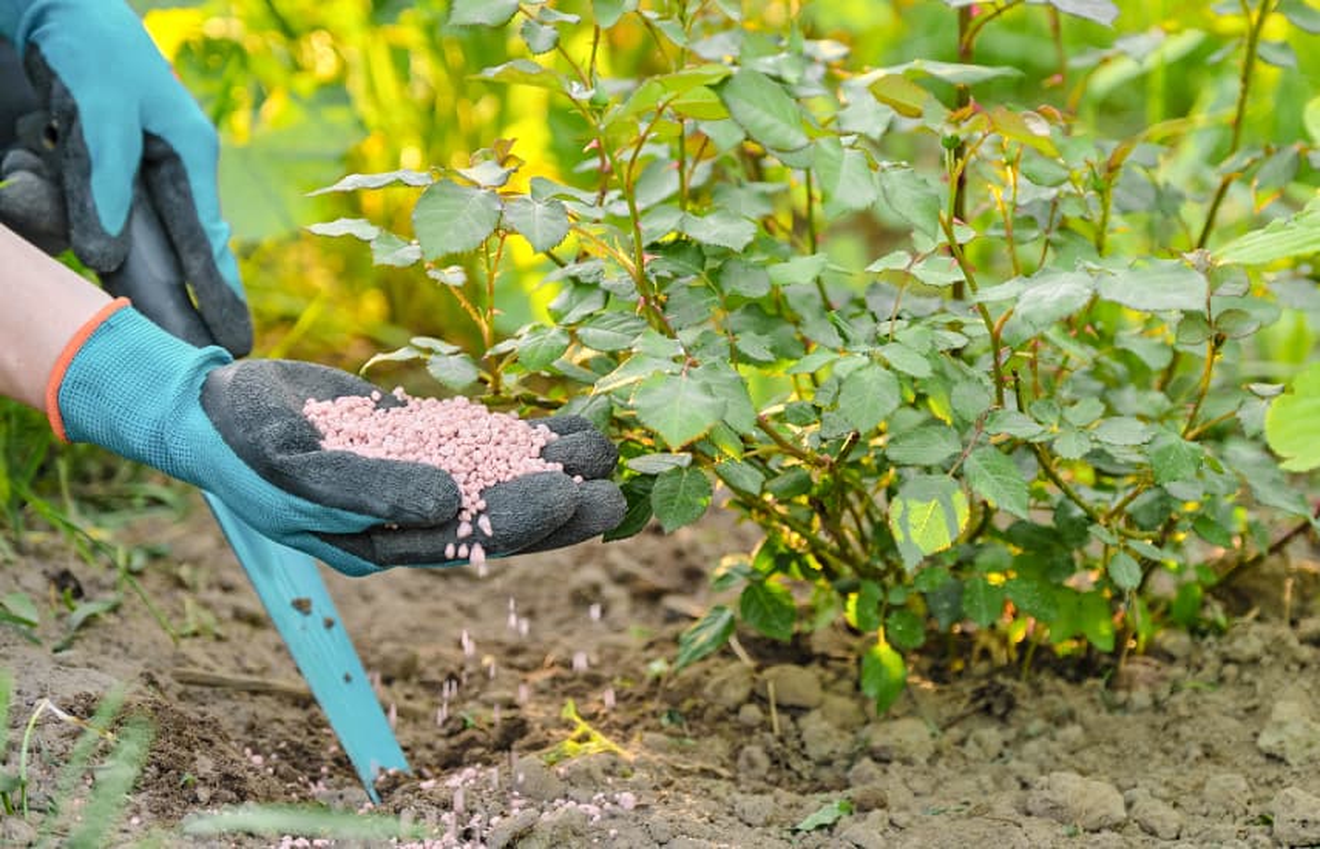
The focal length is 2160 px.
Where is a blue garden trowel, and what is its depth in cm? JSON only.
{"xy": [264, 554], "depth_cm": 97.3}
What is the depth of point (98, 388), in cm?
88.4
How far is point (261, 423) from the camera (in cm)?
84.1
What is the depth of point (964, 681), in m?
1.02
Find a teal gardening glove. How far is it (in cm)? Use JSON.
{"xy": [292, 462], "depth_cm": 82.6}
